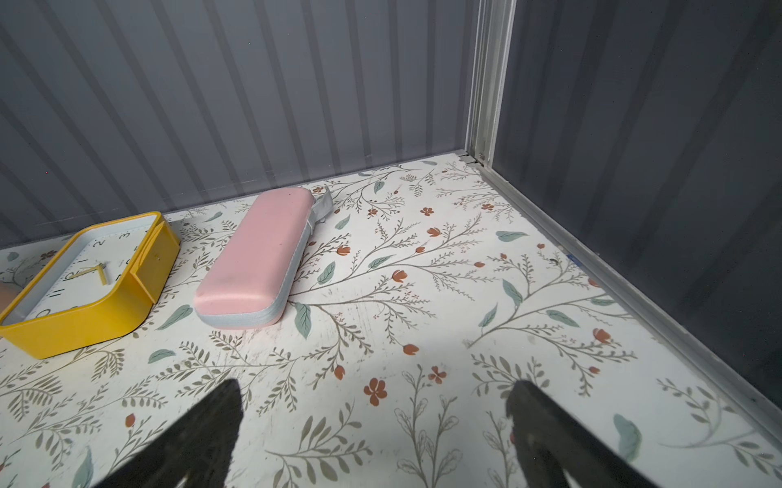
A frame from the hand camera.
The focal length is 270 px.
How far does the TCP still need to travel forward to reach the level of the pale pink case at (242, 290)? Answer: Around 122 millimetres to go.
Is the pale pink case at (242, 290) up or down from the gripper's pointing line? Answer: It's down.
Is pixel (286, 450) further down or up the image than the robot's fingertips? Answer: Pixel (286, 450) is further down in the image.
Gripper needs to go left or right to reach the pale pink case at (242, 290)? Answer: The pale pink case at (242, 290)? left.
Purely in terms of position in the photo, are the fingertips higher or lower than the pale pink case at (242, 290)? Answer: The fingertips are lower in the photo.
